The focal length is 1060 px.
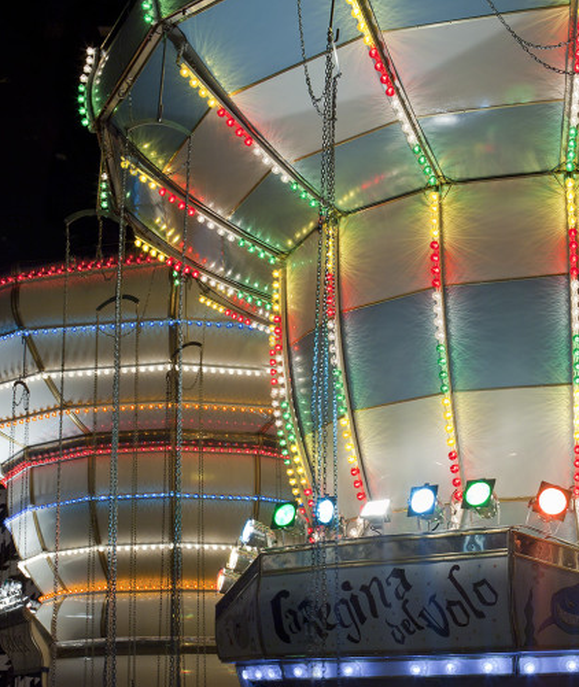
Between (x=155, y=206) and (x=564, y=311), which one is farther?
(x=155, y=206)

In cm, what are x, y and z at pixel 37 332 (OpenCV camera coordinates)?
(-368, -15, 1583)

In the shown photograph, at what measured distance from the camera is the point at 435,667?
777cm

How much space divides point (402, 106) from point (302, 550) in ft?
12.7

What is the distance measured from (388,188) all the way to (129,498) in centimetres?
773

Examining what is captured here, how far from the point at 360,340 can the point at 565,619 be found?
3.75 metres

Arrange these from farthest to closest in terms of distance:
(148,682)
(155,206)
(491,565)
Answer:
1. (148,682)
2. (155,206)
3. (491,565)

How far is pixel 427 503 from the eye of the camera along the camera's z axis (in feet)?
27.0

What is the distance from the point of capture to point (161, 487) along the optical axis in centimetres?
1593

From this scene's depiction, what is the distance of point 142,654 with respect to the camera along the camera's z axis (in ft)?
51.4

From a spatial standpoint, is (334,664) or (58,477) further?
(58,477)

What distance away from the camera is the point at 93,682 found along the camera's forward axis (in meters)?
15.5

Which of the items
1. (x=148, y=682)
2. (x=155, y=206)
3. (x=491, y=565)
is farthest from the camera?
(x=148, y=682)

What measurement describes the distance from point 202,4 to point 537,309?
12.3 ft

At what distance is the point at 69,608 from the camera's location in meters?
16.4

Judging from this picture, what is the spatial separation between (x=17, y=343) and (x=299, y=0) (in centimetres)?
890

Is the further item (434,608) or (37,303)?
(37,303)

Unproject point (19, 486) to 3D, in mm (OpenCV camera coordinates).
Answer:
(-4382, 2328, 17399)

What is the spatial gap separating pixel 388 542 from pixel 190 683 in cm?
905

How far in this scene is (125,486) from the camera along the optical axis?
1614 cm

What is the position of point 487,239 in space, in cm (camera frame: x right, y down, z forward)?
(179, -94, 961)

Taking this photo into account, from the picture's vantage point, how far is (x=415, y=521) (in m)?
9.17

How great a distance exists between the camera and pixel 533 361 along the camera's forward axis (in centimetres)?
926
